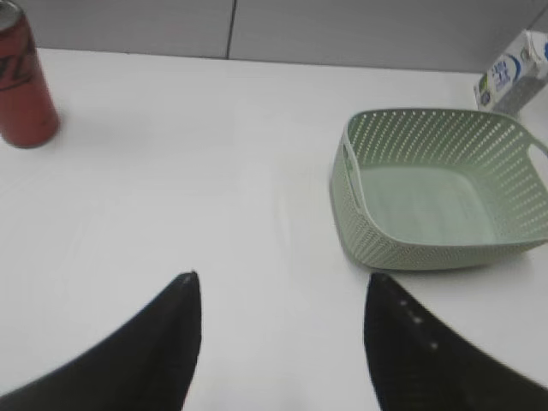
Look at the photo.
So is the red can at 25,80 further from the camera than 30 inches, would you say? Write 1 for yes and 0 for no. 0
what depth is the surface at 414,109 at 0.440 meters.
